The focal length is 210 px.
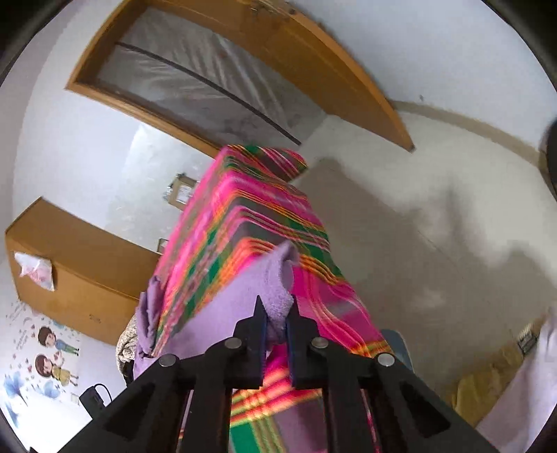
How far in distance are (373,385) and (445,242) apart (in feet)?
2.482

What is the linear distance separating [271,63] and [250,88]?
28.1 cm

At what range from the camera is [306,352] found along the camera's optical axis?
0.277ft

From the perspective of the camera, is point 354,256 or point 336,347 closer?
point 336,347

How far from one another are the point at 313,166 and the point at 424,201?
86.8 centimetres

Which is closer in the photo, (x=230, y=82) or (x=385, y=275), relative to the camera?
(x=385, y=275)

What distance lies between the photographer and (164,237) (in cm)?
156.7

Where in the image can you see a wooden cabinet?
[79, 265]

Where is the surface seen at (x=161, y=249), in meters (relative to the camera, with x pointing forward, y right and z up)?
(1.559, -0.936, -0.047)

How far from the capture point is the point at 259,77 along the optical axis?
1.355 metres

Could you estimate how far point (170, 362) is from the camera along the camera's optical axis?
0.235ft

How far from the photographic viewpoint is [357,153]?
1.111 metres

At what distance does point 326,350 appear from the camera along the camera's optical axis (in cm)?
8.1

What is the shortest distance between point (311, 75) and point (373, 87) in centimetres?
52.1

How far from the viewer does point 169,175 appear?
1310 millimetres

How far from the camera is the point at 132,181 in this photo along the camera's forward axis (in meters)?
1.233

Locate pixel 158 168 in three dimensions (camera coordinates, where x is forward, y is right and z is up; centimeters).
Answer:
(125.6, -82.0, 52.7)

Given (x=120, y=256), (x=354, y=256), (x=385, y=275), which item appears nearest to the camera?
(x=385, y=275)
